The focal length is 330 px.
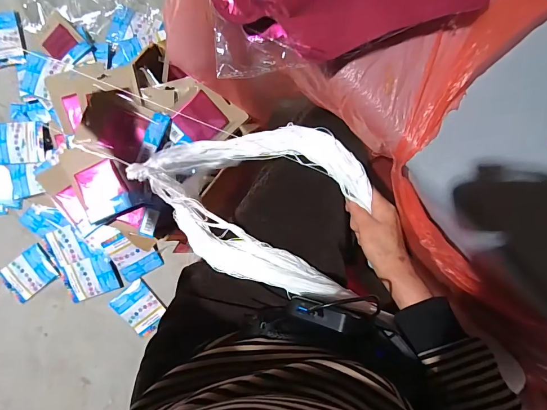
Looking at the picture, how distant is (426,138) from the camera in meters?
0.30

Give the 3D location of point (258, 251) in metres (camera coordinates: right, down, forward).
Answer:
(-0.018, 0.058, 0.413)

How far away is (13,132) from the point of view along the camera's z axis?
90.4cm

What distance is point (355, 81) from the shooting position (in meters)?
0.30

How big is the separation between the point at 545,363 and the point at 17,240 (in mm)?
1208

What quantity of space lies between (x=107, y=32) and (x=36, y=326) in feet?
2.90

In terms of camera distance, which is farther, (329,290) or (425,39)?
(329,290)

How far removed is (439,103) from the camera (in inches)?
11.64

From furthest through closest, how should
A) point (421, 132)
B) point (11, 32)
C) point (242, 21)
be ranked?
point (11, 32), point (421, 132), point (242, 21)

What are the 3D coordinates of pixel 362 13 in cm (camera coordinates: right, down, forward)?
(7.5, -16.1, 28.3)

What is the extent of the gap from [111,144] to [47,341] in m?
0.73

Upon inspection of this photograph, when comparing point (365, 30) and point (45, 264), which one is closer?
point (365, 30)

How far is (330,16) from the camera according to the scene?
280mm

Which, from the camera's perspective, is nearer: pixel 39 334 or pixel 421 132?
pixel 421 132

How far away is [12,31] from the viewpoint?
2.996ft

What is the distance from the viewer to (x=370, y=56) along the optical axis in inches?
11.65

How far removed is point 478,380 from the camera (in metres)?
0.37

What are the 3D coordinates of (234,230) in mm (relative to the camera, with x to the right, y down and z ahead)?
(-50, 32, 427)

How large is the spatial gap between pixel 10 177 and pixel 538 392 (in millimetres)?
1242

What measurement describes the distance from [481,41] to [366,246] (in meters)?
0.25

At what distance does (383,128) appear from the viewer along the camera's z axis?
1.014 feet

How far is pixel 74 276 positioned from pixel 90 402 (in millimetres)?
386

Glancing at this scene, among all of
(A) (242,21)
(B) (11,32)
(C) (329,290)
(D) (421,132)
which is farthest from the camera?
(B) (11,32)
